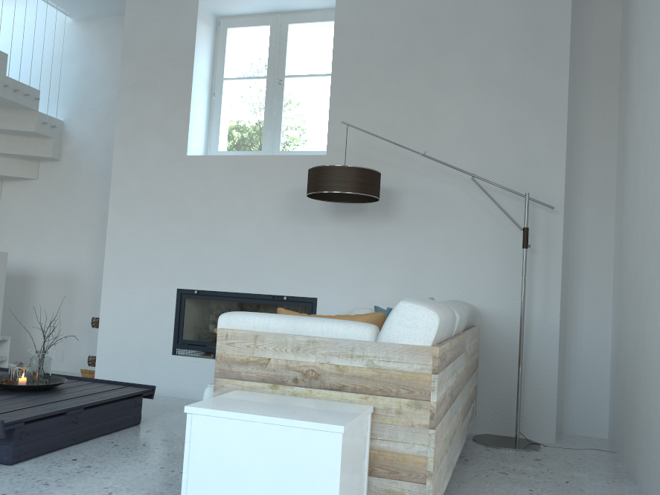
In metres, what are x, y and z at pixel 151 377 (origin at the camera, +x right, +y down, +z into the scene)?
(-1.35, 0.99, 4.97)

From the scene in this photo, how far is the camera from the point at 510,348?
14.0 feet

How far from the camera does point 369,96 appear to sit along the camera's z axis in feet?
15.3

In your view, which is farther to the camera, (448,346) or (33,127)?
(33,127)

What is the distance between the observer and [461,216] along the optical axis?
14.5ft

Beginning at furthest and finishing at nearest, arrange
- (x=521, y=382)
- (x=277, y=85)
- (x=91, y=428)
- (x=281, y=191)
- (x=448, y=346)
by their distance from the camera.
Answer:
(x=277, y=85) → (x=281, y=191) → (x=521, y=382) → (x=91, y=428) → (x=448, y=346)

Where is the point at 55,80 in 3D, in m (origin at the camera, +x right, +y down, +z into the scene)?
(-2.56, -1.55, 6.08)

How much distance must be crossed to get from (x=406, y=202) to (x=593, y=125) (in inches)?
55.4

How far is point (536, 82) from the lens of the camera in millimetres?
4360

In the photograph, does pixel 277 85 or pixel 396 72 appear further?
pixel 277 85

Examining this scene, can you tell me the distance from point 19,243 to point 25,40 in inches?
76.4

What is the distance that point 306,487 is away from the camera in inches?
73.2

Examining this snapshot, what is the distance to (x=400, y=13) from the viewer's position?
465cm

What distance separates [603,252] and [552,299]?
614mm

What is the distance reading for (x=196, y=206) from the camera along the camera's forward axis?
498 centimetres

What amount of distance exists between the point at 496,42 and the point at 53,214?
410cm

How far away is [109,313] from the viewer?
512 cm

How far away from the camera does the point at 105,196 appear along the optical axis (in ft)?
19.1

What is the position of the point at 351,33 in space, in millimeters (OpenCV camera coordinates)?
(154, -1535, 4743)

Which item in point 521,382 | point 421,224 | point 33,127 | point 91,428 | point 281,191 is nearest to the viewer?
point 91,428

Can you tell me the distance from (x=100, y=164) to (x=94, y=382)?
246 centimetres

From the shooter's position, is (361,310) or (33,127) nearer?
(361,310)

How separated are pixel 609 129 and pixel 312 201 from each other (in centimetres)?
210
